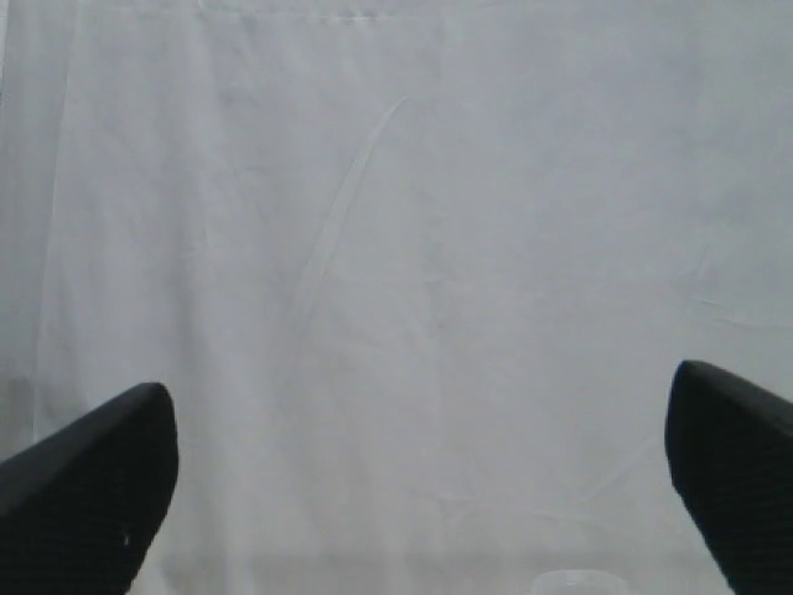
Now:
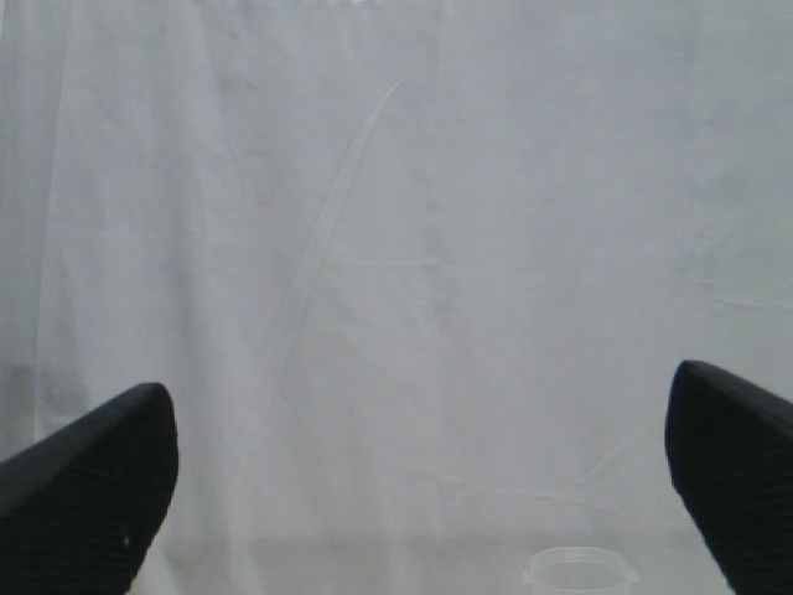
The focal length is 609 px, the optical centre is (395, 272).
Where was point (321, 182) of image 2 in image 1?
[323, 198]
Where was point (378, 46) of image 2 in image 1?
[380, 63]
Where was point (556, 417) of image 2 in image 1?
[557, 435]
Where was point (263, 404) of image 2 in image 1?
[263, 420]
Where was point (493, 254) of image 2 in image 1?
[494, 272]
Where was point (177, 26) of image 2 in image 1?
[181, 42]
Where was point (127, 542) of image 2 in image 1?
on the gripper
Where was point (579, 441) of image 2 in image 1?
[579, 460]
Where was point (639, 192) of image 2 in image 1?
[640, 211]
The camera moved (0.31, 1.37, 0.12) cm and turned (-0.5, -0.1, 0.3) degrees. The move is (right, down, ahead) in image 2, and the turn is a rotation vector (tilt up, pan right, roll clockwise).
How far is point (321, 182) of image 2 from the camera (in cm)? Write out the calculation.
Same point in image 1: (323, 198)
Lens distortion: small
Corrected for the turn = (323, 198) rotated by (0.5, 0.1, -0.3) degrees = (324, 193)
Disparity in y = 193 - 182 = 11 px
Pixels from centre = 193 - 272 = -79 px
Depth = (focal length * move down - pixels from centre * move ahead) / disparity = (609 * 1.37 - (-79) * 0.12) / 11 = (834.33 - (-9.48)) / 11 = 843.81 / 11 = 76.7 cm
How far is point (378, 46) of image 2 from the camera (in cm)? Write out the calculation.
Same point in image 1: (380, 63)
Lens distortion: small
Corrected for the turn = (380, 63) rotated by (0.5, 0.1, -0.3) degrees = (380, 57)
Disparity in y = 57 - 46 = 11 px
Pixels from centre = 57 - 272 = -215 px
Depth = (focal length * move down - pixels from centre * move ahead) / disparity = (609 * 1.37 - (-215) * 0.12) / 11 = (834.33 - (-25.8)) / 11 = 860.13 / 11 = 78.2 cm
